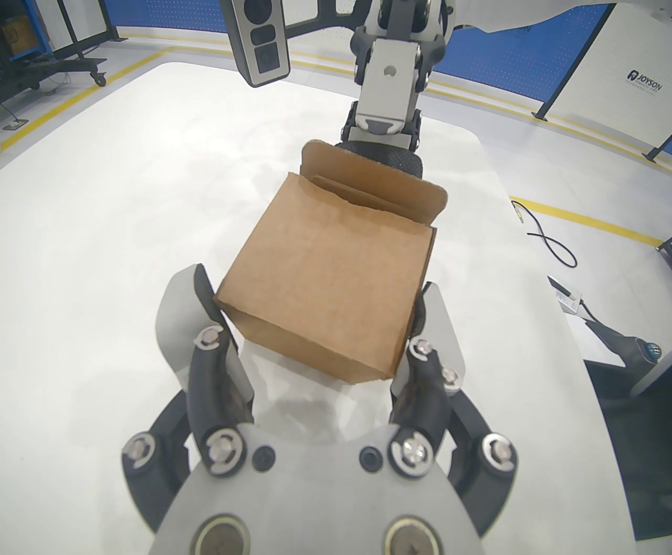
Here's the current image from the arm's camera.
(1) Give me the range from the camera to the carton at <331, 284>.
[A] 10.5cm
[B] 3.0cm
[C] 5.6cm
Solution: A
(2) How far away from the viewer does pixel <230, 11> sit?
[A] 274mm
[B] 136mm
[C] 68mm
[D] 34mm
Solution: B
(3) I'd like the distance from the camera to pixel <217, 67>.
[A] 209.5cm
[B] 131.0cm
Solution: A
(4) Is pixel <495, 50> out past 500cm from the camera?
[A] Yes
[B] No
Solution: B
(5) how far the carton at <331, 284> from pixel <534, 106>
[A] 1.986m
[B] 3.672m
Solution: B
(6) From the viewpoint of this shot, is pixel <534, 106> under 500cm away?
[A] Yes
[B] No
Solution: A
